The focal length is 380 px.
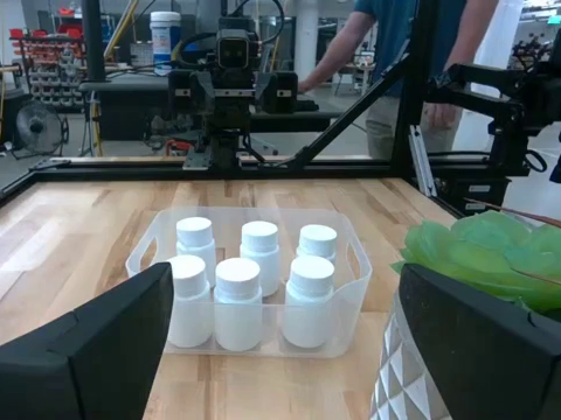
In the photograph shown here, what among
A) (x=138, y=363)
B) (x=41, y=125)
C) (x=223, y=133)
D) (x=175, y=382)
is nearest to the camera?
(x=138, y=363)

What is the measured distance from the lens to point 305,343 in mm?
342

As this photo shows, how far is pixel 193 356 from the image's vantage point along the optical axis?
1.086 feet

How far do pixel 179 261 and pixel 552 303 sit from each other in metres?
0.265

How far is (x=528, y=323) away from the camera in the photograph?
73mm

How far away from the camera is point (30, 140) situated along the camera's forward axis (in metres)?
3.337

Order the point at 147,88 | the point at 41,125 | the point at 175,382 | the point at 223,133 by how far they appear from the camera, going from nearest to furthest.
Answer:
the point at 175,382, the point at 223,133, the point at 147,88, the point at 41,125

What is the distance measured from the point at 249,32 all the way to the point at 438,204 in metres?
0.500

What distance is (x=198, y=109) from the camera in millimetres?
585

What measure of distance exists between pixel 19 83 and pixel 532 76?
427.0cm

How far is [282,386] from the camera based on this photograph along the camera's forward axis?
30.9cm

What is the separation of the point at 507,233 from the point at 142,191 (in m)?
0.658

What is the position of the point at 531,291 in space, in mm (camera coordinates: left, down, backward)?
(-106, 35, -167)

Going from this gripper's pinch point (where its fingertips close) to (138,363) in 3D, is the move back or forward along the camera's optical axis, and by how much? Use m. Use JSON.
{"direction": "back", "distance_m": 0.030}

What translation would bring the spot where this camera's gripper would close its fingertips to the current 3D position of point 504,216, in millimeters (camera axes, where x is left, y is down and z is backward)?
(-125, -16, -115)

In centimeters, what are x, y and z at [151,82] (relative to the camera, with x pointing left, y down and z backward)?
(37.5, -37.1, -107.3)

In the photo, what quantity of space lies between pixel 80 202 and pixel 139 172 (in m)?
0.167

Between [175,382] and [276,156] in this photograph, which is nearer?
[175,382]

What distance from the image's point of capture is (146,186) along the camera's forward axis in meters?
0.763

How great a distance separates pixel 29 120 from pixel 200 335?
149.41 inches

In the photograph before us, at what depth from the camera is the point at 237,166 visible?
0.853 metres

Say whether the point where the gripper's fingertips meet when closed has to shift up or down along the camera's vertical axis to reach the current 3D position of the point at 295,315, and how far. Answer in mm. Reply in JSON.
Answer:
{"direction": "down", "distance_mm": 72}

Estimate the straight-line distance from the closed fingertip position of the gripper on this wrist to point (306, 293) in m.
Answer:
0.228

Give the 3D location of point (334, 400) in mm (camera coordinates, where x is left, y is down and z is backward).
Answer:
(-42, 151, -300)

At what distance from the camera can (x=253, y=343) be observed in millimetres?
341

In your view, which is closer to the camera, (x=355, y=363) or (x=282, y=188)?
(x=355, y=363)
